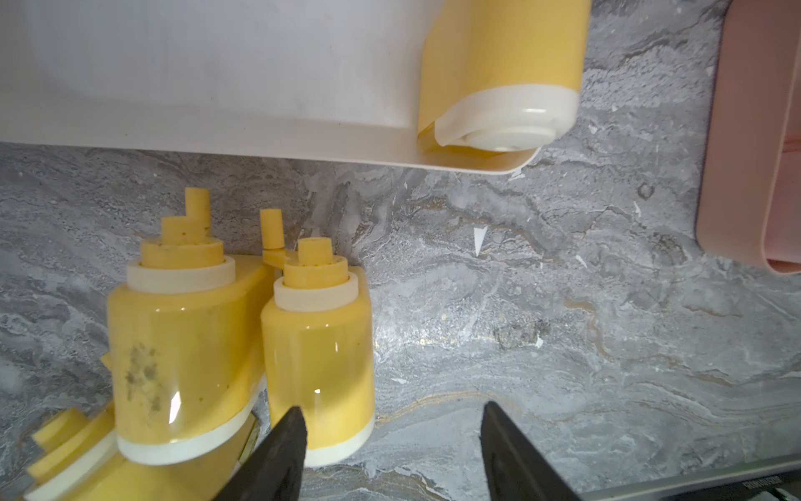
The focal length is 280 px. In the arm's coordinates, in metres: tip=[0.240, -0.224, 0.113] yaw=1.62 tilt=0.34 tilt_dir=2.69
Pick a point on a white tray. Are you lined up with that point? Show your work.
White tray: at (216, 87)
Spot straight below the gripper: (369, 309)
Gap right in the picture ≈ -0.081 m
Gap up in the picture ≈ 0.125 m
Picture right, in the arm's axes = (cos(yaw), sin(yaw)) = (cos(1.62), sin(1.62)) = (-0.049, 0.999)
Picture up, in the arm's axes = (-sin(yaw), cos(yaw)) = (-0.999, -0.049)
Move = gap right · picture right + gap up · picture up = -0.081 · (-0.049, 0.999) + 0.125 · (-0.999, -0.049) = (-0.121, -0.087) m
Target = tip + move = (0.240, -0.224) + (-0.121, -0.087) = (0.119, -0.311) m
Distance to move = √((-0.121)² + (-0.087)²) = 0.149 m
Lined up (within 0.02 m)? 0.149 ≥ 0.02, so no
